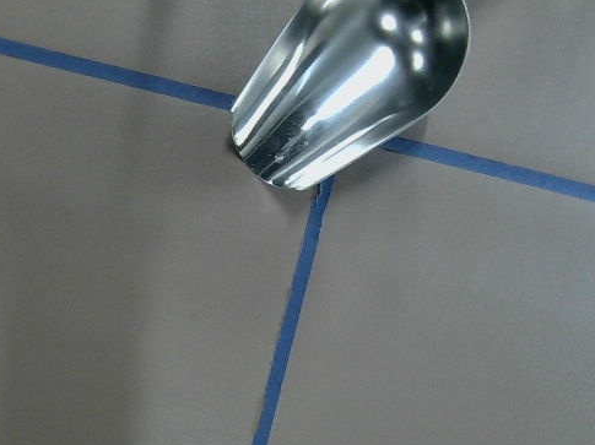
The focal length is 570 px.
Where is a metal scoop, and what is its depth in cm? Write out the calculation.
Location: (364, 58)
Endpoints: (283, 30), (413, 122)
Span in pixels = sqrt((413 - 283)**2 + (122 - 30)**2) = 159 px
Physical span ~ 9.4 cm
Depth = focal length * physical span / span in pixels = 570 * 9.4 / 159 = 33.7 cm
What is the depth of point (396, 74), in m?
0.339
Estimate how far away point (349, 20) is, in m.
0.337
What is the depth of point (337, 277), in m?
0.372
